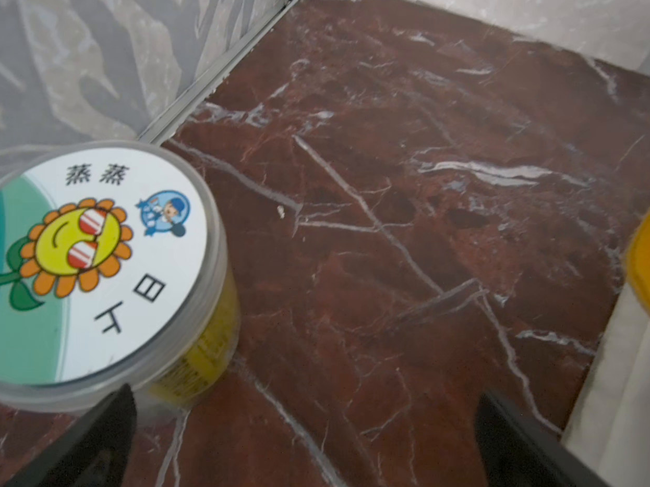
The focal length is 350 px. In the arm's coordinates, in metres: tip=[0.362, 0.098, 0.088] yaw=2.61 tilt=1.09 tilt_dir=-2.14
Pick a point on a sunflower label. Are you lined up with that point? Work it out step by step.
Sunflower label: at (72, 268)
Where the gripper would land, going straight down: (292, 435)
Offset right in the picture ≈ -0.069 m
Offset up in the picture ≈ 0.033 m
Picture right, in the arm's axes = (cos(yaw), sin(yaw)) = (cos(2.61), sin(2.61)) = (-0.862, 0.507)
Picture up, in the arm's axes = (-sin(yaw), cos(yaw)) = (-0.507, -0.862)
Move = offset right * picture right + offset up * picture up = -0.069 * (-0.862, 0.507) + 0.033 * (-0.507, -0.862) = (0.043, -0.063) m
Target = tip + move = (0.362, 0.098) + (0.043, -0.063) = (0.405, 0.035) m
Length of the move = sqrt(0.043^2 + (-0.063)^2) = 0.076 m
Lined up (within 0.02 m)? 0.076 >= 0.02, so no
